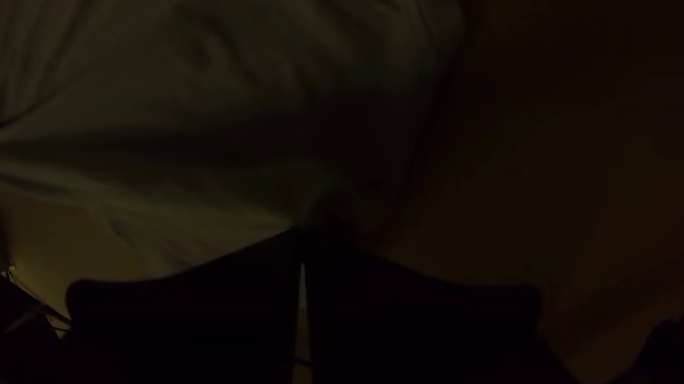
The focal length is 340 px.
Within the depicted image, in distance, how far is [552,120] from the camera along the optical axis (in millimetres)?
154

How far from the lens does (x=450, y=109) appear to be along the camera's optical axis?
0.162 metres

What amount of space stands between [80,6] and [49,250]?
28.8 centimetres

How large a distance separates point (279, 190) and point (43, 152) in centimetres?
25.1

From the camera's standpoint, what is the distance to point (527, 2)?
132 mm

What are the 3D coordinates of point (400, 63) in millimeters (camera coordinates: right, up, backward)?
(30, 63, -156)

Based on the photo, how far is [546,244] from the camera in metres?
0.184

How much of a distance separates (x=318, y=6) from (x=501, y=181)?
0.132 metres

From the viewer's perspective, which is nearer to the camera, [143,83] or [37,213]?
[143,83]

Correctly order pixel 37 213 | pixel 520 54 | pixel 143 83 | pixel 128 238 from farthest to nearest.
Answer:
pixel 37 213 → pixel 128 238 → pixel 143 83 → pixel 520 54

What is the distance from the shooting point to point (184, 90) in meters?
0.152

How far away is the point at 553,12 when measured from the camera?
0.131m

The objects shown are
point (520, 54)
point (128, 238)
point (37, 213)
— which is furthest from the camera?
point (37, 213)

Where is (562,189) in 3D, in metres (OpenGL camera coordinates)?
(0.131, -0.003, -0.169)

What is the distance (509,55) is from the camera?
0.145 m

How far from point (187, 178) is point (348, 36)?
11.0 centimetres

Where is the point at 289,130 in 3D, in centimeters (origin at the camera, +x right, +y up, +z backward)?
(-2.4, 2.8, -15.3)

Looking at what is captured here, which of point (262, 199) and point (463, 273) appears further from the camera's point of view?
point (463, 273)

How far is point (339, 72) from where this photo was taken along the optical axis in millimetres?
139

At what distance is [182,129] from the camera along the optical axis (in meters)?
0.160

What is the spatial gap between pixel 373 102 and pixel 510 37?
0.081 metres

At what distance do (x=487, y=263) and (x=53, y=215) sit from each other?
0.387 m

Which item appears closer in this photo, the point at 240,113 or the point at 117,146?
the point at 240,113
